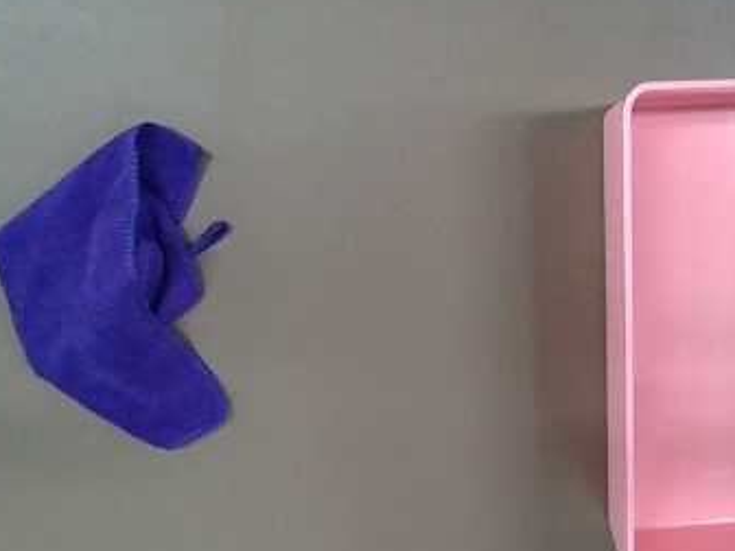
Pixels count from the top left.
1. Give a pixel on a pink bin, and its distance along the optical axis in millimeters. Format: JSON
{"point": [615, 344], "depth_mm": 523}
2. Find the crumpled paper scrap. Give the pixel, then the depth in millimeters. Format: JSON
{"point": null, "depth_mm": null}
